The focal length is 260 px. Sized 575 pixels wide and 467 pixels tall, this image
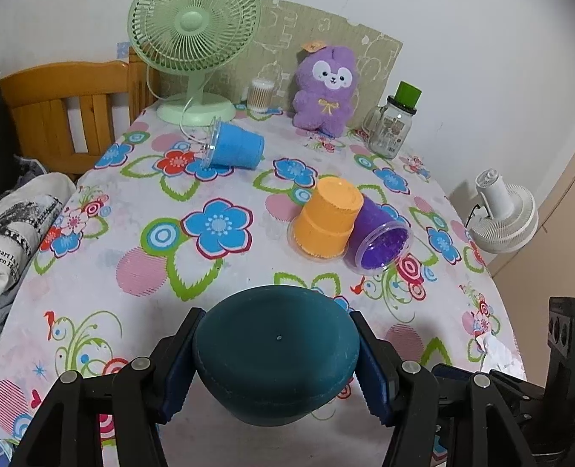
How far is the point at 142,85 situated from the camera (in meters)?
0.479

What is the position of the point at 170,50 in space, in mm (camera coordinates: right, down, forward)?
(-183, -299, 316)

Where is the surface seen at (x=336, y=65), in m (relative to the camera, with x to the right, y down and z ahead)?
(0.113, -0.372, 0.488)

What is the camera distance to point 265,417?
0.236 feet

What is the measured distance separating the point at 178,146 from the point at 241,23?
0.239m

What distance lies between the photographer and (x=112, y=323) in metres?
0.189

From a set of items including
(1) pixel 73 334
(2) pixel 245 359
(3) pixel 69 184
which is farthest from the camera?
(3) pixel 69 184

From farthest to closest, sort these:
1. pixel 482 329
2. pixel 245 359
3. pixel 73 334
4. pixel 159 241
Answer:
pixel 482 329
pixel 159 241
pixel 73 334
pixel 245 359

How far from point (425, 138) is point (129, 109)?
2.733 ft

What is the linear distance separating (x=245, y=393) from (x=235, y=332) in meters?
0.020

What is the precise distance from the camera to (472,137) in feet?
2.204

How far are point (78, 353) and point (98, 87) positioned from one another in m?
0.634

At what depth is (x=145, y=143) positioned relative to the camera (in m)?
0.386

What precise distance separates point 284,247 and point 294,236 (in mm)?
18

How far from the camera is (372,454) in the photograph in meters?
0.164

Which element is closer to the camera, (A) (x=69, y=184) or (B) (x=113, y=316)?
(B) (x=113, y=316)

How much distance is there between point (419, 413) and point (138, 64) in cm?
69.4

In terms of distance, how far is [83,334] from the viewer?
0.171 meters

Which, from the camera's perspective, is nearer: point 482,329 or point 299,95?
point 482,329

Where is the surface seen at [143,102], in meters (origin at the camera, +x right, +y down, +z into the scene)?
(-0.346, -0.325, 0.512)

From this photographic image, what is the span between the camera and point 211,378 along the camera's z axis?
74 mm

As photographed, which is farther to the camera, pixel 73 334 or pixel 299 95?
pixel 299 95

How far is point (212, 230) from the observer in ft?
0.970
